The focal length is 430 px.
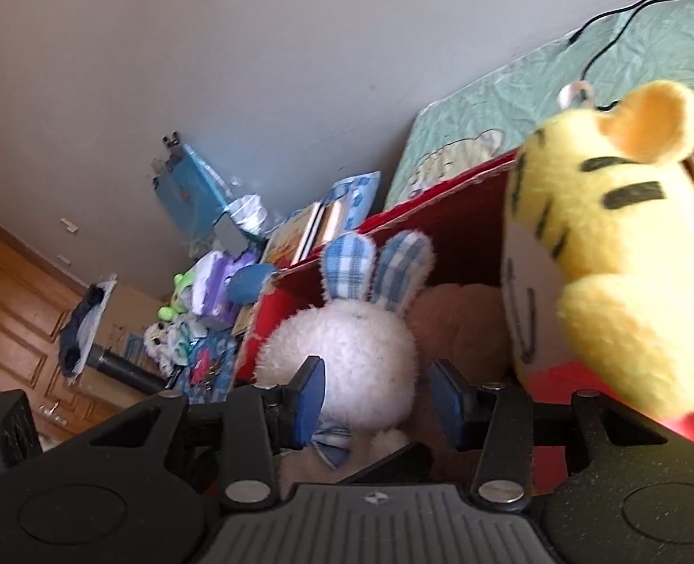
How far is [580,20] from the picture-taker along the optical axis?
0.39 meters

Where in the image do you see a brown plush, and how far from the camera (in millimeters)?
(458, 319), 202 millimeters

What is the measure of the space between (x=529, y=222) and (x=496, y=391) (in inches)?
2.05

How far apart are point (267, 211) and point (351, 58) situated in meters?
0.39

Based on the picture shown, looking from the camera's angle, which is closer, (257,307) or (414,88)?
(257,307)

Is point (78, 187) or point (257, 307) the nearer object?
point (257, 307)

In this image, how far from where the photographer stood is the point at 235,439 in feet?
0.24

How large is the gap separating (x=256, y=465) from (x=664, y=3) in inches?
20.64

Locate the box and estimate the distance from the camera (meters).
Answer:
[435,215], 0.218 meters

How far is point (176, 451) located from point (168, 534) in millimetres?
26

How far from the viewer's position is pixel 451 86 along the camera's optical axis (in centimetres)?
54.3

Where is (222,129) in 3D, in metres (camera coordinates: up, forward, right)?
(0.283, 0.755, -0.237)

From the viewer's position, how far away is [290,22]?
1.721ft

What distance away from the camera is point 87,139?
0.91 m

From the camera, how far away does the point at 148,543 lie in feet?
0.15

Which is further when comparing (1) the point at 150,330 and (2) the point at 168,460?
(1) the point at 150,330

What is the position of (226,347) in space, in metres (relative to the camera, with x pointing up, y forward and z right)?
(-0.112, 0.716, -0.207)

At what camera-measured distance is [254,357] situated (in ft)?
0.96

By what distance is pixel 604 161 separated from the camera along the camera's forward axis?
9.3 centimetres
